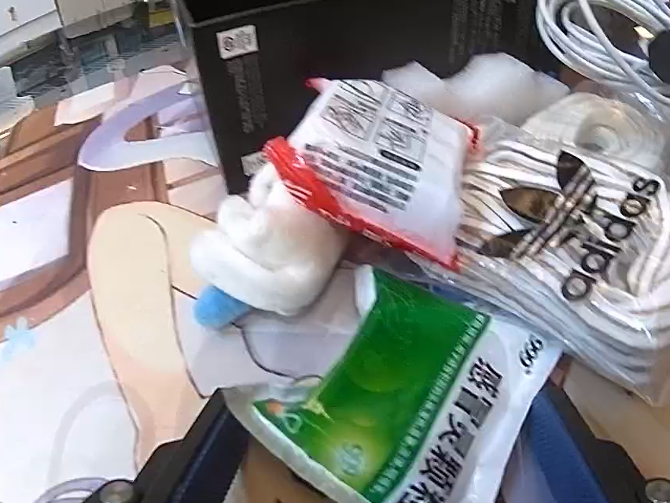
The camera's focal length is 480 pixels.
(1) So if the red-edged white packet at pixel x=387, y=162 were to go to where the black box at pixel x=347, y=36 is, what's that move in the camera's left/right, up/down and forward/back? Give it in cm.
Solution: 1.5 centimetres to the left, 5.7 centimetres up, 3.7 centimetres forward
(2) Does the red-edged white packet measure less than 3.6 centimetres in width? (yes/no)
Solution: No
